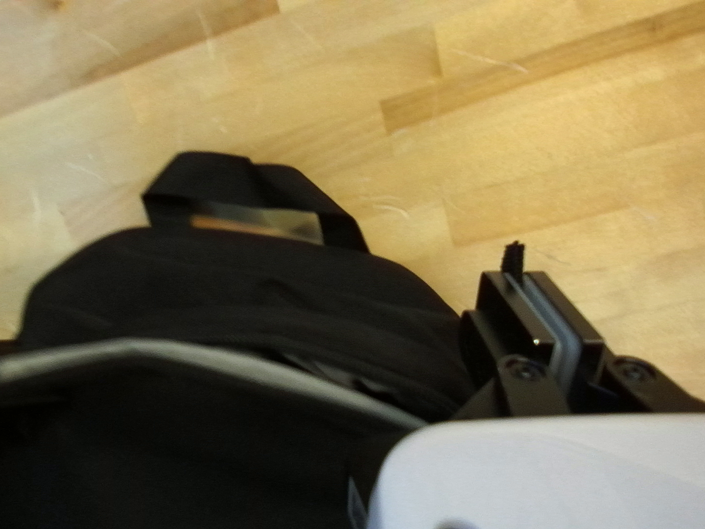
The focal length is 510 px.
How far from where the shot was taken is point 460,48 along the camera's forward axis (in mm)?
256

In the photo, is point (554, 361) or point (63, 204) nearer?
point (554, 361)

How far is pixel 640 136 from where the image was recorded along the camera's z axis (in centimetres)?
26.0

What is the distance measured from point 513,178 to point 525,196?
0.44 inches

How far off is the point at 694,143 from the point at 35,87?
343 millimetres

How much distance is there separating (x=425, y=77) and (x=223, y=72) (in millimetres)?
104

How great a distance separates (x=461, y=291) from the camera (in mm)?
287

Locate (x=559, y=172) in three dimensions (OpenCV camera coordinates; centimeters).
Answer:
(10.2, -4.6, 26.7)

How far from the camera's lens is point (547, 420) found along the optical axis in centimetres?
8.4

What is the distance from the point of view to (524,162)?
26.7 cm

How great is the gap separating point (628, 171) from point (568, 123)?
3.8 centimetres

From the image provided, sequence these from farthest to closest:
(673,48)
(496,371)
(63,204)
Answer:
(63,204)
(673,48)
(496,371)

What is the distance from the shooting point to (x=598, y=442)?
8.0 cm

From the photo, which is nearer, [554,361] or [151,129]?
[554,361]

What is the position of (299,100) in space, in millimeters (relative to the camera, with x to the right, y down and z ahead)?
(-28, -85, 268)

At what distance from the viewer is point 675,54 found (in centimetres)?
25.0

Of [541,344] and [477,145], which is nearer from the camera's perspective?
[541,344]

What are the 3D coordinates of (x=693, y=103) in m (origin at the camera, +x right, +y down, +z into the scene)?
(0.157, -0.074, 0.255)

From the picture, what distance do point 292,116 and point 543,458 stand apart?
0.749 ft

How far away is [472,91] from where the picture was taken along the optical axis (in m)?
0.260

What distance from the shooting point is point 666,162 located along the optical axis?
26.3 centimetres

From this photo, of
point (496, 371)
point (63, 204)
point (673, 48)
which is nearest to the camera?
point (496, 371)

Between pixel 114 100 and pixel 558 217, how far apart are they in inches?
9.66
